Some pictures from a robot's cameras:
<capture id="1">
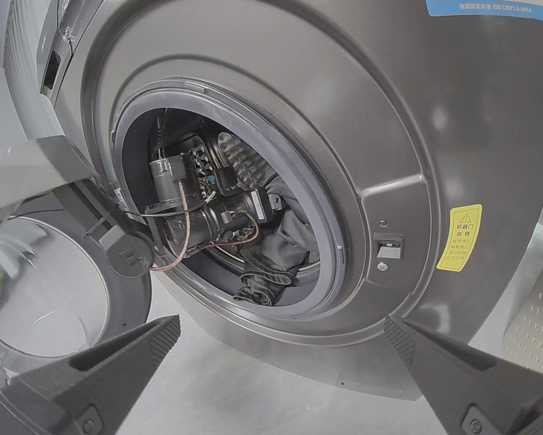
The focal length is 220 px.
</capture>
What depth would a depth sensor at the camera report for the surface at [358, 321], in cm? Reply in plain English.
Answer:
I'd estimate 22.3 centimeters.
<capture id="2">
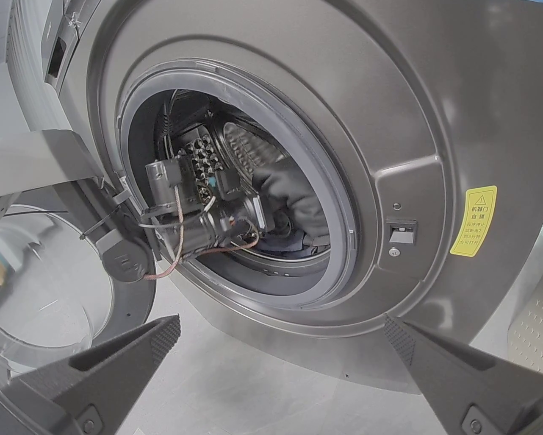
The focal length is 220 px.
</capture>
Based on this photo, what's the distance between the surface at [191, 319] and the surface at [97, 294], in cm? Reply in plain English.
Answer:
About 47.1 centimeters, straight-line.
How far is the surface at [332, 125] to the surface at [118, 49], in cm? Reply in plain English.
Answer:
22.1 centimeters
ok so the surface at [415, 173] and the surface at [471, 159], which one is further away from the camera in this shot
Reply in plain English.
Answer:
I'd go with the surface at [415, 173].
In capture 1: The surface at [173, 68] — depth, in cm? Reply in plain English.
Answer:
About 13.9 centimeters.
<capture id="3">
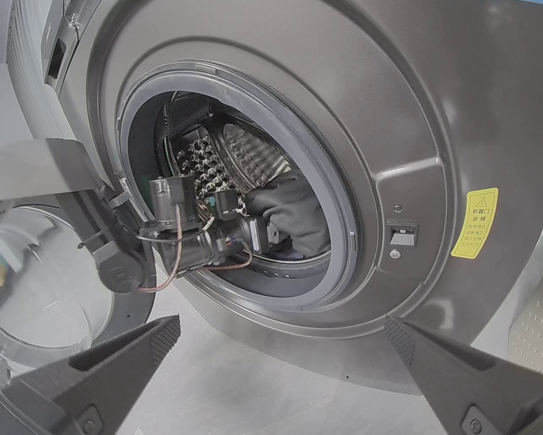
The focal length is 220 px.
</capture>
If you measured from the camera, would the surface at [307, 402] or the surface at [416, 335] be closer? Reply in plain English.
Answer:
The nearer one is the surface at [416, 335].
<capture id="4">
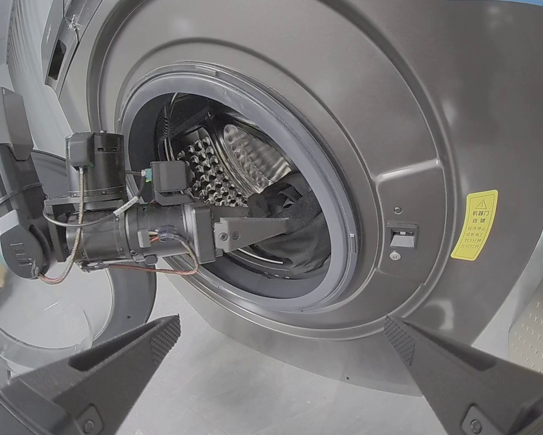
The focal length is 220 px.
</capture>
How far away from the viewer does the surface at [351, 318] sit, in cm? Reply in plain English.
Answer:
24.2 centimeters.
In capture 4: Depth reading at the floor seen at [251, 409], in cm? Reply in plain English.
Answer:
Approximately 43.6 centimeters.
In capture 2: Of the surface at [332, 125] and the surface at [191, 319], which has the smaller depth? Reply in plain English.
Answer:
The nearer one is the surface at [332, 125].
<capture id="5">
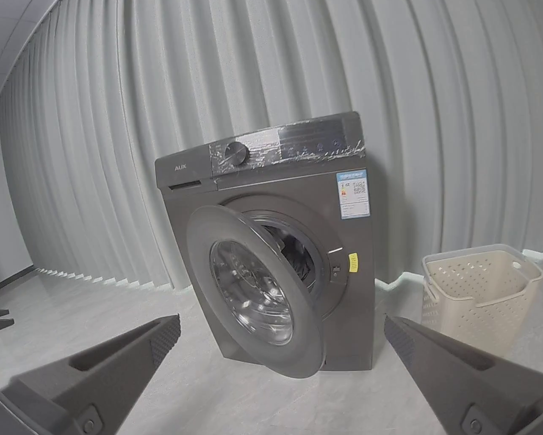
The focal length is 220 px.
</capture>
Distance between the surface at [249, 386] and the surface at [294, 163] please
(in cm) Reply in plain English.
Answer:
That's roughly 81.3 centimeters.
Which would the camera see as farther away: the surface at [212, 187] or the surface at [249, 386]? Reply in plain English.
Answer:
It would be the surface at [249, 386].
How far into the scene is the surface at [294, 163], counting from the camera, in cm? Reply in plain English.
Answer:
I'd estimate 49.4 centimeters.
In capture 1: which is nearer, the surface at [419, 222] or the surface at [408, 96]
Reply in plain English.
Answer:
The nearer one is the surface at [408, 96].
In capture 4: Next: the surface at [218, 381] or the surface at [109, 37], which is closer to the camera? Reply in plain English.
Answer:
It looks like the surface at [109, 37] is nearer.
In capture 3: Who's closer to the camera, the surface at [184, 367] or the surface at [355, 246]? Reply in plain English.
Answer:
The surface at [355, 246] sits closer.
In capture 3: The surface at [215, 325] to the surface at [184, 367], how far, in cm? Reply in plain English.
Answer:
Estimated: 17.6 centimeters.
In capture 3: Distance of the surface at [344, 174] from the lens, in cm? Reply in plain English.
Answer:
Close to 13.9 centimeters.
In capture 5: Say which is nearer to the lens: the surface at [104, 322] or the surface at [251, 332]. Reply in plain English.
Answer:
Going with the surface at [251, 332].
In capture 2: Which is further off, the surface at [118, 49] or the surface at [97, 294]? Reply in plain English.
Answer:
My answer is the surface at [97, 294].
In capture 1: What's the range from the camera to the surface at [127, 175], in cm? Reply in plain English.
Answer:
It's about 26.9 centimeters away.
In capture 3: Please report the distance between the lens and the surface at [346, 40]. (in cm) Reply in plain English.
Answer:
Maybe 8.7 centimeters.
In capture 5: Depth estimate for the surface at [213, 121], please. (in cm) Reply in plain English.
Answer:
Close to 104.2 centimeters.
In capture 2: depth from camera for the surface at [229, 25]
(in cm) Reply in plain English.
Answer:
About 10.7 centimeters from the camera.
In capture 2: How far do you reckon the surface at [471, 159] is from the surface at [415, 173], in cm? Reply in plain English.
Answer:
3.3 centimeters
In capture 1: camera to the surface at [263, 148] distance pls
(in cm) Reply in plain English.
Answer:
Approximately 14.3 centimeters.
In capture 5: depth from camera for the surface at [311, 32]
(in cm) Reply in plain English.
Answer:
About 78.6 centimeters.
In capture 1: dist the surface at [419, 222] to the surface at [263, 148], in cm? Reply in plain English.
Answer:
Roughly 11.4 centimeters.
